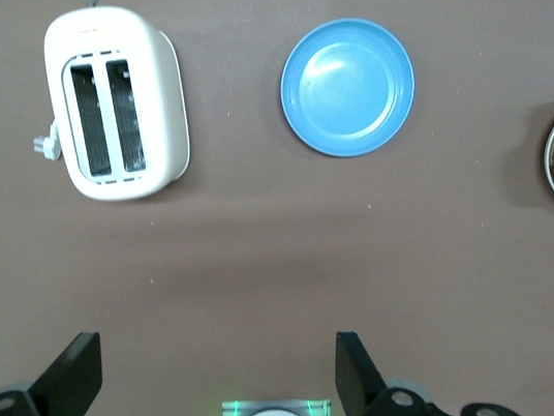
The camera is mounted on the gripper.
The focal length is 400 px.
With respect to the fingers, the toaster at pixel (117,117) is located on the left.
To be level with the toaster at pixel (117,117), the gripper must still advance 31.7 centimeters.
